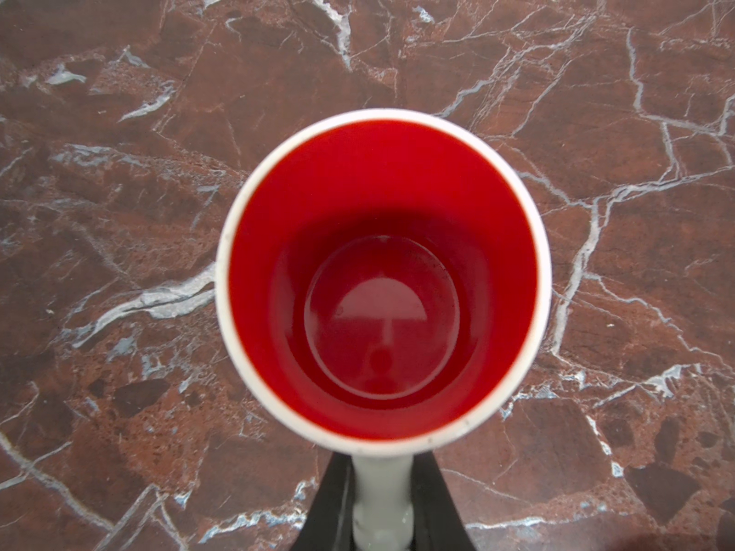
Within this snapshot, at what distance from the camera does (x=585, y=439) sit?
0.464 feet

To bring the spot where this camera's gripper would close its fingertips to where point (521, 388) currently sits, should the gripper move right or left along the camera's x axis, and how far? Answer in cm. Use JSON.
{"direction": "right", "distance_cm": 7.1}

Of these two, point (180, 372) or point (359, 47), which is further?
point (359, 47)

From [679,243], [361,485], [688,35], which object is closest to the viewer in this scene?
[361,485]

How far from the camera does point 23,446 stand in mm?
164

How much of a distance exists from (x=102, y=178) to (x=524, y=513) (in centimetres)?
27.7

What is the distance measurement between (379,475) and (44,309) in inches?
8.06

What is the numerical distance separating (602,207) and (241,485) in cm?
22.7

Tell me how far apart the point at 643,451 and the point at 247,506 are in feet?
0.617

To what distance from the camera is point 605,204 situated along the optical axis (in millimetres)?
160

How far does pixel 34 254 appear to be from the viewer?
0.182 metres

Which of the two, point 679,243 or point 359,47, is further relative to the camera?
point 359,47

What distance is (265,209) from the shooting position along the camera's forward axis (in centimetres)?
9.0

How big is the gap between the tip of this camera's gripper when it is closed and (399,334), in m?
0.043

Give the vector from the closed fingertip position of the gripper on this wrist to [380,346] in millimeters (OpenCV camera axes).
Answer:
(1, -24, 30)

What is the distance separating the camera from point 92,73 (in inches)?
7.93

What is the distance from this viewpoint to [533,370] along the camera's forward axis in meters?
0.149

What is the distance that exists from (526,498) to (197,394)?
16.5 centimetres

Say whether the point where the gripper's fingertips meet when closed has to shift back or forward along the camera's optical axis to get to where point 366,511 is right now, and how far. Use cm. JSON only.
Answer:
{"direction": "back", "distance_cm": 3.0}

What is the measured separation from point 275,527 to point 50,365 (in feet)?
0.459

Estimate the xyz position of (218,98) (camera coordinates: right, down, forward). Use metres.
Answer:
(-0.089, -0.099, 0.191)

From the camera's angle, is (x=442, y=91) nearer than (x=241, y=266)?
No

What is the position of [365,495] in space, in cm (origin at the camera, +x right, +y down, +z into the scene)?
(0.0, 4.5, 6.8)

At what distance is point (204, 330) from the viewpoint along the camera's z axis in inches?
6.55

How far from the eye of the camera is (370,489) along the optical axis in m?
0.070

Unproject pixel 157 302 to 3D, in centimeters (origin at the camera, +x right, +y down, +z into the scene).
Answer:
(-11.1, 1.3, 17.1)

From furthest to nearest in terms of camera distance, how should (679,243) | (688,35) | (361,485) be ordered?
(688,35)
(679,243)
(361,485)
